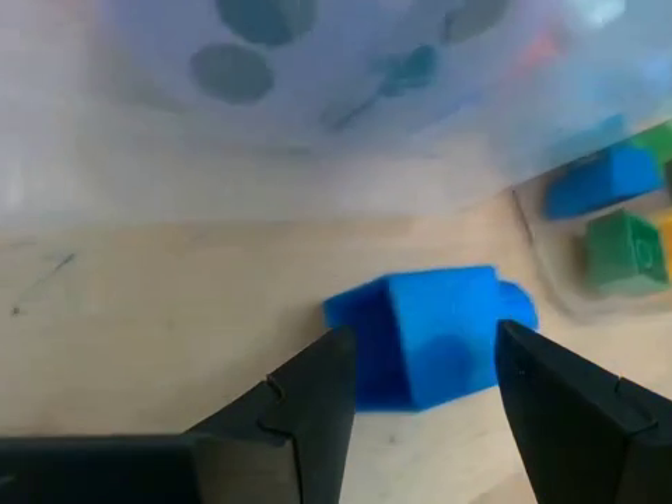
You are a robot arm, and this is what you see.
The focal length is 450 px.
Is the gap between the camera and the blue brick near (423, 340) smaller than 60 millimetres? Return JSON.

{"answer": false}

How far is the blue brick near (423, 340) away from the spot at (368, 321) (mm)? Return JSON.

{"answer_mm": 14}

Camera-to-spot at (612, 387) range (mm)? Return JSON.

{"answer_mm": 66}

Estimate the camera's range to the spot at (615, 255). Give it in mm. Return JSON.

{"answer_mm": 178}

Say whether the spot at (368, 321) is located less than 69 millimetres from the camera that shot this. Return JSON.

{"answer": false}

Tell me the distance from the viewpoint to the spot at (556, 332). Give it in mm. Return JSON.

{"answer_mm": 176}

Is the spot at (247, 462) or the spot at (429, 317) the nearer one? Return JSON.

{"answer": "spot at (247, 462)"}

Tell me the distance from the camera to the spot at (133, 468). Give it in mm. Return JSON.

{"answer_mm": 38}

